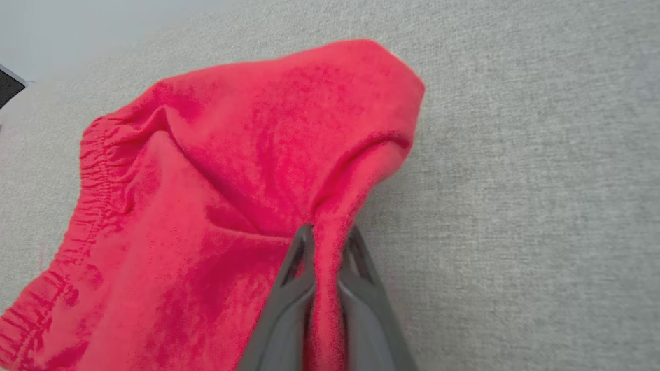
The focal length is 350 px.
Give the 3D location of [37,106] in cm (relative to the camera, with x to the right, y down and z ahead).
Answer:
(-33.2, -8.9, 37.4)

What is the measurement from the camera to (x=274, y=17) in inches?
10.00

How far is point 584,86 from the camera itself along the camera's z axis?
0.135 meters

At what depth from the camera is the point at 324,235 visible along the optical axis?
0.088m

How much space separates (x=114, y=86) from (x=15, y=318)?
0.228 metres

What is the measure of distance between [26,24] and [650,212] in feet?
3.237

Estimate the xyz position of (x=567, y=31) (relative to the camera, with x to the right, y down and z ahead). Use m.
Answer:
(0.105, -0.067, 0.150)

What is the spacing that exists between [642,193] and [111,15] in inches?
32.32

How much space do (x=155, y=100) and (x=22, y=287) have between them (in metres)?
0.173

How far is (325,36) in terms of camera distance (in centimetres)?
21.6

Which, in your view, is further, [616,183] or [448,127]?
[448,127]

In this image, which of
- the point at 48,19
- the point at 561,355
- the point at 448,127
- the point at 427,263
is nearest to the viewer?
the point at 561,355

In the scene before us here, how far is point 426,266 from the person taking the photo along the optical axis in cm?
12.6

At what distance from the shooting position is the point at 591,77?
13.6 cm

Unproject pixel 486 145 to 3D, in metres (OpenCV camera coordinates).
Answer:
(0.062, -0.016, 0.139)

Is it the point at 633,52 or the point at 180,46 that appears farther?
the point at 180,46

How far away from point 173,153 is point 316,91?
0.224 feet

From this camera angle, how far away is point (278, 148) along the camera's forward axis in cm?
11.4

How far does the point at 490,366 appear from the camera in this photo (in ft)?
0.351

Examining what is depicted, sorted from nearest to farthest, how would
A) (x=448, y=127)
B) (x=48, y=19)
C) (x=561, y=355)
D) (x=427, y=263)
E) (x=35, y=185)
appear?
1. (x=561, y=355)
2. (x=427, y=263)
3. (x=448, y=127)
4. (x=35, y=185)
5. (x=48, y=19)

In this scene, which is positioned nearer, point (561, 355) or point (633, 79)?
point (561, 355)

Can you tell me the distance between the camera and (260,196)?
121mm

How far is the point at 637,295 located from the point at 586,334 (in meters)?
0.019
